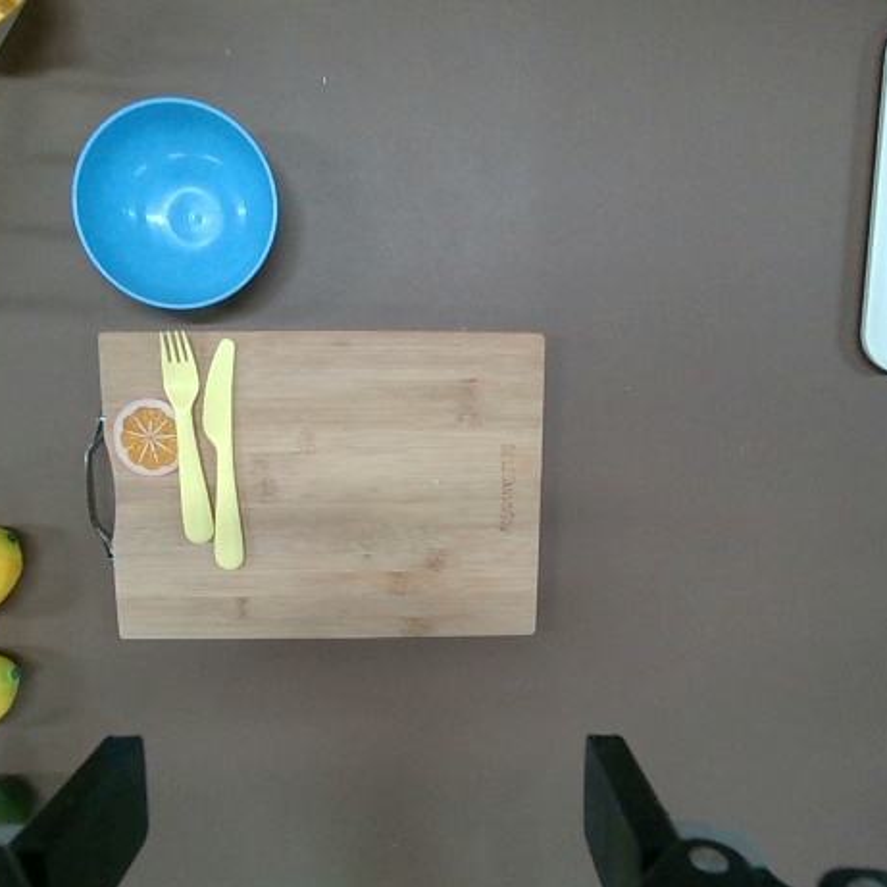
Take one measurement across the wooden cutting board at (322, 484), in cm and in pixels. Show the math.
Physical size ~ 32.1 cm
Edge pixels: (114, 484), (539, 484)
Apparent size = 539 - 114 = 425 px
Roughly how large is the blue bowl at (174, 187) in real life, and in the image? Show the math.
Physical size ~ 13.5 cm
Edge pixels: (175, 99), (175, 308)
Apparent size = 308 - 99 = 209 px
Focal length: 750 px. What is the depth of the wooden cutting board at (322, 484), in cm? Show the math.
Distance from the camera = focal length * physical size / apparent size = 750 * 32.1 / 425 = 56.6 cm
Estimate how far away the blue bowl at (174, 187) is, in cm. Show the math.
Distance from the camera = focal length * physical size / apparent size = 750 * 13.5 / 209 = 48.4 cm
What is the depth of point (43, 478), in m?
0.565
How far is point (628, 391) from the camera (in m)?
0.576
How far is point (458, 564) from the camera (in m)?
0.581
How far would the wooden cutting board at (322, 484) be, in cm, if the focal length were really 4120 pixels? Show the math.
Distance from the camera = focal length * physical size / apparent size = 4120 * 32.1 / 425 = 311.2 cm
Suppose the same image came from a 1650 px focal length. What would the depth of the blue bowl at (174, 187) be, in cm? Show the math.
Distance from the camera = focal length * physical size / apparent size = 1650 * 13.5 / 209 = 106.6 cm
